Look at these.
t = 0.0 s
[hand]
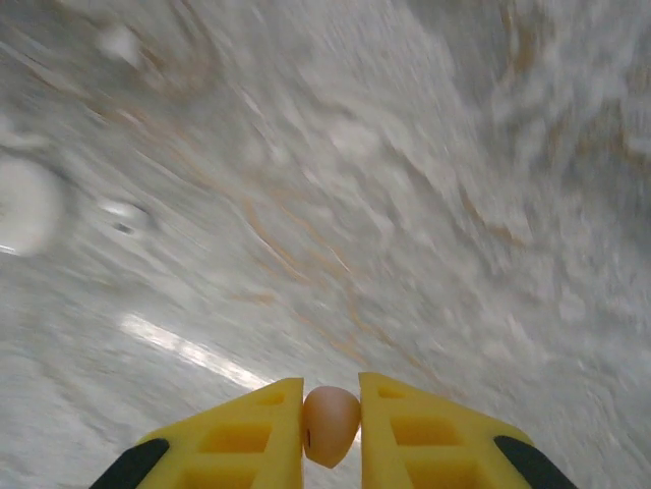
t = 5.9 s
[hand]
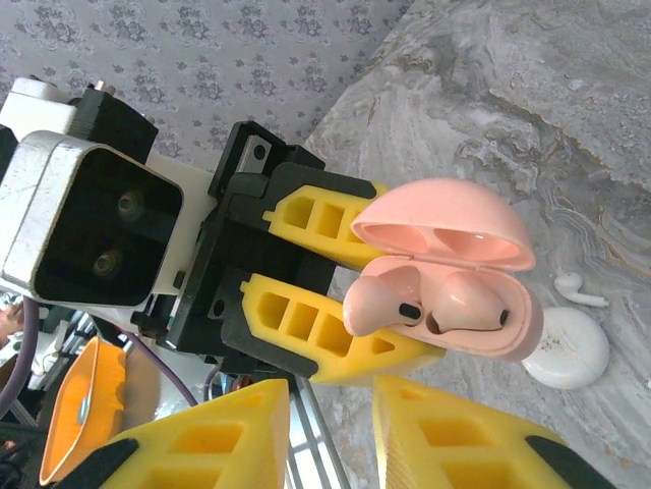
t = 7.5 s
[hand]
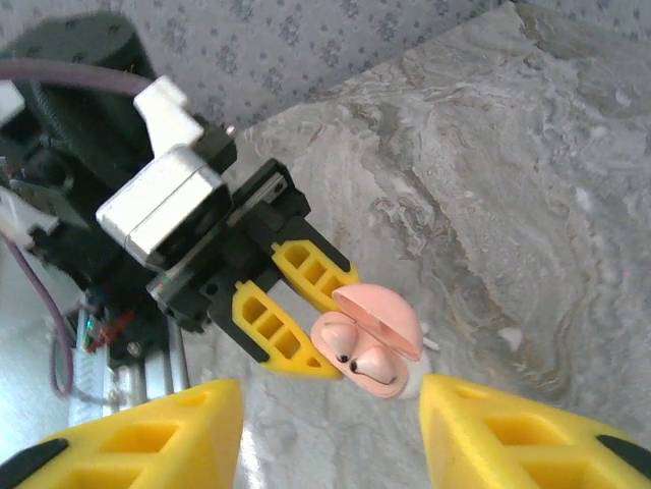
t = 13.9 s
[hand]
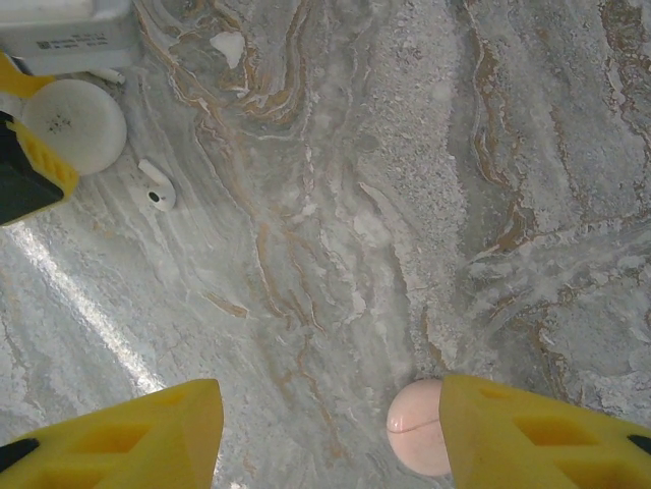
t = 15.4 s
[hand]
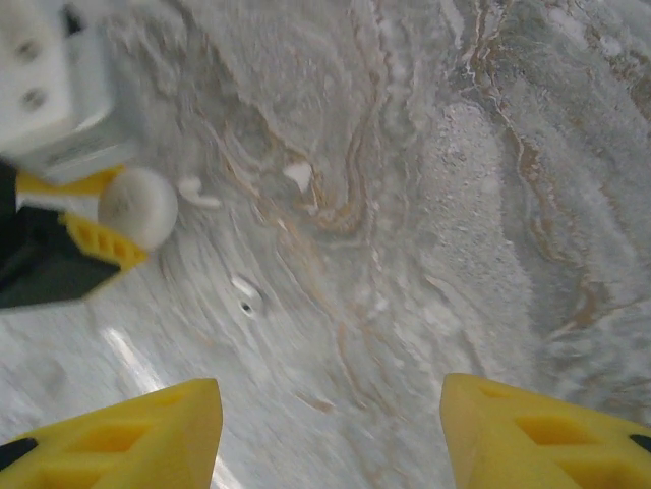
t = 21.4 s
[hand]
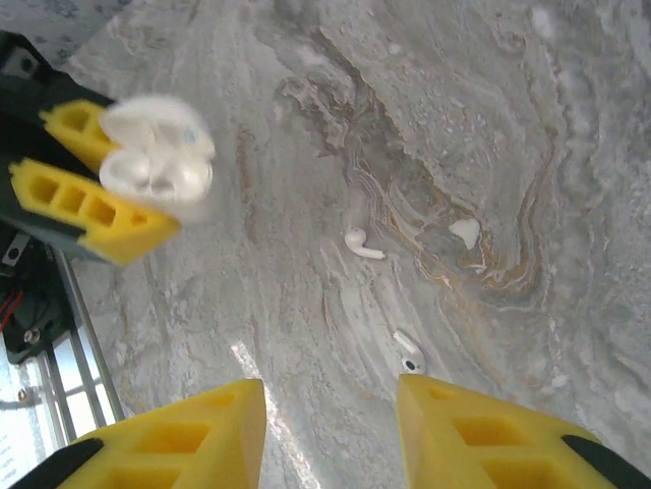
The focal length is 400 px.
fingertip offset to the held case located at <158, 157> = left: 3 inches / up: 1 inch / forward: 4 inches
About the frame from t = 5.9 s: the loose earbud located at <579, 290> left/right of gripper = right
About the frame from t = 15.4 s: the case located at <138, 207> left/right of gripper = left
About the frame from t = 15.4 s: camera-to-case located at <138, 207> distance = 9 inches
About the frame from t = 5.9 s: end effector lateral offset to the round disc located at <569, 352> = right: 6 inches
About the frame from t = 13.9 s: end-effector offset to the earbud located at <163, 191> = left: 3 inches / up: 0 inches / forward: 5 inches
